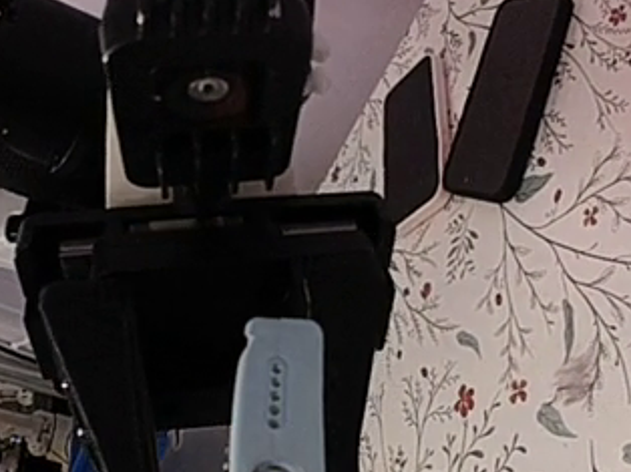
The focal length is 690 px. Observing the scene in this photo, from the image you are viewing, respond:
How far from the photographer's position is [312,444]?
8.3cm

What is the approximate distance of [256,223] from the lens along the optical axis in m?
0.178

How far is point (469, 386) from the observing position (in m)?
0.399

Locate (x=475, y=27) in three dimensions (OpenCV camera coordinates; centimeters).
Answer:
(12.8, -16.7, 52.1)

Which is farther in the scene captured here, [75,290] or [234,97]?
[75,290]

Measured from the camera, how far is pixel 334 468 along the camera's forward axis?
13.8 centimetres

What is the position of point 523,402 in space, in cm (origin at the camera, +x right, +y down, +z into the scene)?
(11.4, 8.9, 35.4)

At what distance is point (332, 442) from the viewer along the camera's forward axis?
0.141m

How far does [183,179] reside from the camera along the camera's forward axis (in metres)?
0.178

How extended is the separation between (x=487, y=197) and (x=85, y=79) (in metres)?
0.288

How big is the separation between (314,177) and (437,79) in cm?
26.5

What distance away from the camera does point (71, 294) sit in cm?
15.2

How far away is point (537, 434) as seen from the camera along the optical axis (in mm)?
337

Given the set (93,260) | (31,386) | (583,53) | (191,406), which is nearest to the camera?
(93,260)

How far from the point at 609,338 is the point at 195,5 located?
277mm

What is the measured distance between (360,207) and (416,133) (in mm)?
359

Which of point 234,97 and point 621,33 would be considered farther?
point 621,33

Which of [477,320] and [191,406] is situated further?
[477,320]

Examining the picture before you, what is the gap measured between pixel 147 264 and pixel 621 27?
0.331 metres

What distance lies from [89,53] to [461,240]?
0.305m

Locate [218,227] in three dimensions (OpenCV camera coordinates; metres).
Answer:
(-0.025, -0.002, 0.175)

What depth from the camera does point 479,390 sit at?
391mm

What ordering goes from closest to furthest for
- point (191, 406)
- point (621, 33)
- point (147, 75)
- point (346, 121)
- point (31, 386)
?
point (147, 75), point (191, 406), point (621, 33), point (346, 121), point (31, 386)
